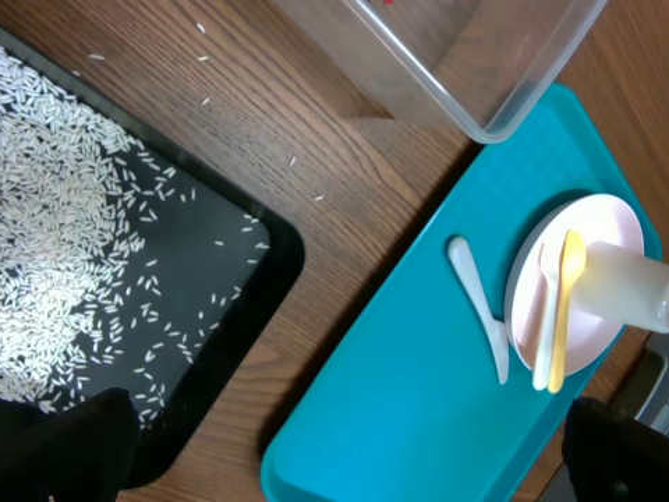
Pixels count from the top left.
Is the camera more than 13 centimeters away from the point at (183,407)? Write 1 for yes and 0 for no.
1
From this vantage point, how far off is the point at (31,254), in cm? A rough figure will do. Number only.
25
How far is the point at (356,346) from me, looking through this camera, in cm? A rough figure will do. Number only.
36
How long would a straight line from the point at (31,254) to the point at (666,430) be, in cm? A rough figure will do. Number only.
62
